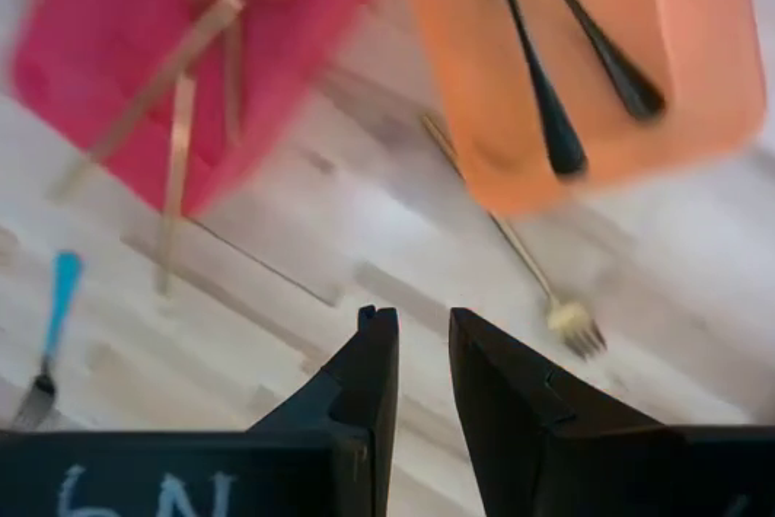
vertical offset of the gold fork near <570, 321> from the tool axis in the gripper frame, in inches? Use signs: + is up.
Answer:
-3.5
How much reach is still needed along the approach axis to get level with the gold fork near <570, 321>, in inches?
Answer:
6.6
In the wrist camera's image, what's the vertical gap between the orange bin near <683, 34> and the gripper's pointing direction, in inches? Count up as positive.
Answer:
3.0
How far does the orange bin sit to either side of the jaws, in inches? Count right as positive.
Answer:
5.6
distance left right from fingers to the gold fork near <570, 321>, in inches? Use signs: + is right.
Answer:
4.1
